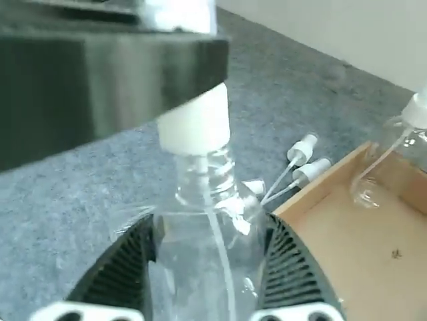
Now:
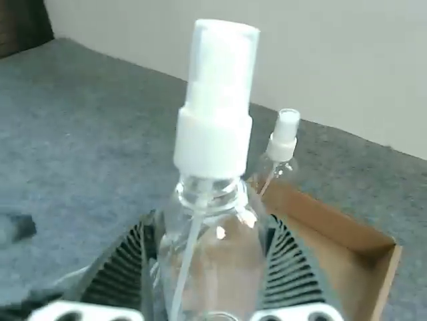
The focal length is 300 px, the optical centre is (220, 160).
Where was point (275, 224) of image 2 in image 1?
on the gripper
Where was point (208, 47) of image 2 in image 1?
moved
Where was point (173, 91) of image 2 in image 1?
[276, 50]
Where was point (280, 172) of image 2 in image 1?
[412, 141]
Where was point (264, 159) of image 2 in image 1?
[393, 124]
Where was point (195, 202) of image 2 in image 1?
moved
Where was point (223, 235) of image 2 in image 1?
moved
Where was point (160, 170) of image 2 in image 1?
[257, 125]
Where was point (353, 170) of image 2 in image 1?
out of view
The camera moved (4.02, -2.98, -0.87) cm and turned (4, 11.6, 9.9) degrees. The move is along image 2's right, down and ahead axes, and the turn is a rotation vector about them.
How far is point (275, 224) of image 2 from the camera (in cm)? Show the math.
In image 1: it moves with the camera, so can't triangulate
Estimated depth ≈ 11.1 cm
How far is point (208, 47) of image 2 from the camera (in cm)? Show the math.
In image 1: it moved, so can't triangulate
Estimated depth ≈ 7.8 cm
